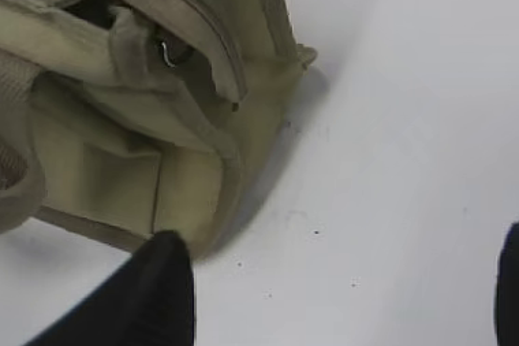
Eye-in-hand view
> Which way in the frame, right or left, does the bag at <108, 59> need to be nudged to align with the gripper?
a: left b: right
b
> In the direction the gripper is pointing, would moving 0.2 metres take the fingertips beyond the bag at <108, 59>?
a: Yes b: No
a
